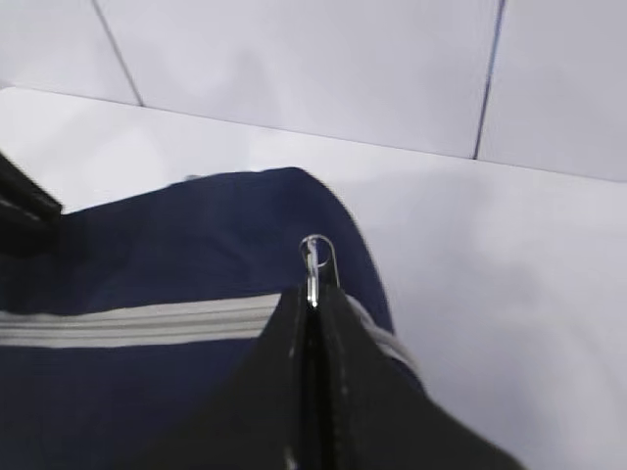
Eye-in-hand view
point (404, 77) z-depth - 16.2 inches.
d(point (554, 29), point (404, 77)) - 4.7 inches.
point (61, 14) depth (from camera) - 20.4 inches.
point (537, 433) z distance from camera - 11.8 inches.
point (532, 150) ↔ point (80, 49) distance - 19.3 inches.
